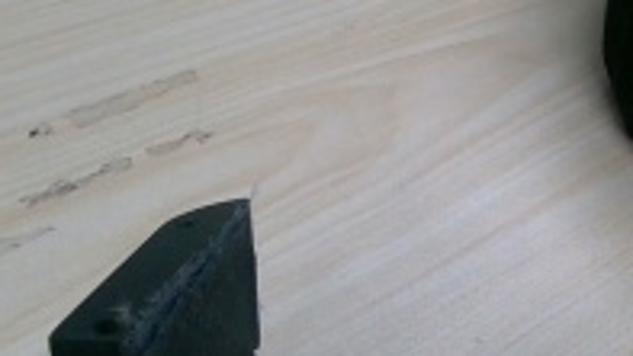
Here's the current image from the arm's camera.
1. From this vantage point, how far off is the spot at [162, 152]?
212 millimetres
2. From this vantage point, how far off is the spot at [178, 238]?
89 millimetres
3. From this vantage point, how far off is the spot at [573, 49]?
237 millimetres
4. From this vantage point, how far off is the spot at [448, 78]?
229 millimetres
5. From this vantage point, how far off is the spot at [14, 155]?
214 millimetres
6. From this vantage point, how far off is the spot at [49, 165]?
211 millimetres
